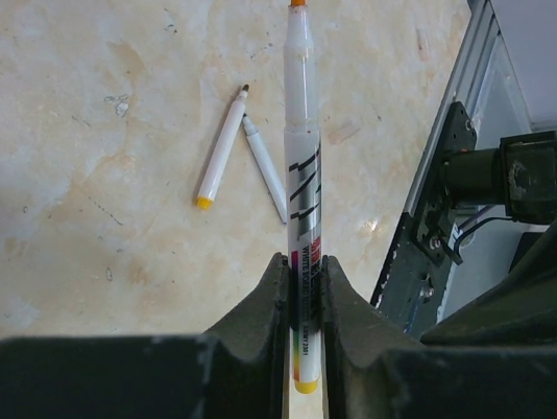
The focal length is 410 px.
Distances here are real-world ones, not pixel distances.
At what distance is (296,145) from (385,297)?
311 mm

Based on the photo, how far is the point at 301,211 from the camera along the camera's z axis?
0.115 metres

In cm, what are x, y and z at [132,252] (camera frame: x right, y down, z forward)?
(-7.7, 2.3, 22.2)

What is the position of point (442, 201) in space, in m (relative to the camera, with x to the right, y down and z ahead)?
(0.186, -0.010, 0.450)

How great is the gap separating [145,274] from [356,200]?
198mm

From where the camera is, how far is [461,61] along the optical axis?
0.515 metres

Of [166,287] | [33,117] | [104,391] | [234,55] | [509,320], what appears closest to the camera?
[104,391]

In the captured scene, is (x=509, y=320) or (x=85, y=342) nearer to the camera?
(x=85, y=342)

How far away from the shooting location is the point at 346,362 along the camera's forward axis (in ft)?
0.198

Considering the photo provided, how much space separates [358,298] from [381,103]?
12.52 inches

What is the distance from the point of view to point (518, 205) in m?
0.382

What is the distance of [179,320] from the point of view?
0.239m

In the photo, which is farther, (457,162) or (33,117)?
(457,162)

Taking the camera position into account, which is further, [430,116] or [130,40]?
[430,116]

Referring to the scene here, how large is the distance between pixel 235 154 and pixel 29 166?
116mm

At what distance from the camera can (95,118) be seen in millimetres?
209

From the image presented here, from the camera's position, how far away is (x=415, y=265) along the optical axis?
0.419 metres

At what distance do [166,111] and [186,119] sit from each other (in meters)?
0.013

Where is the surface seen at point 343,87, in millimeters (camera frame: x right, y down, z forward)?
(56, -104, 346)

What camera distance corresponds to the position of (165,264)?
0.234 metres

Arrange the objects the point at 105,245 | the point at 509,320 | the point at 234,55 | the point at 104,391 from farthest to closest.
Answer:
the point at 234,55 → the point at 105,245 → the point at 509,320 → the point at 104,391

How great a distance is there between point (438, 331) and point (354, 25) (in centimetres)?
34.0

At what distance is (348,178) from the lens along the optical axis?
35.1 cm
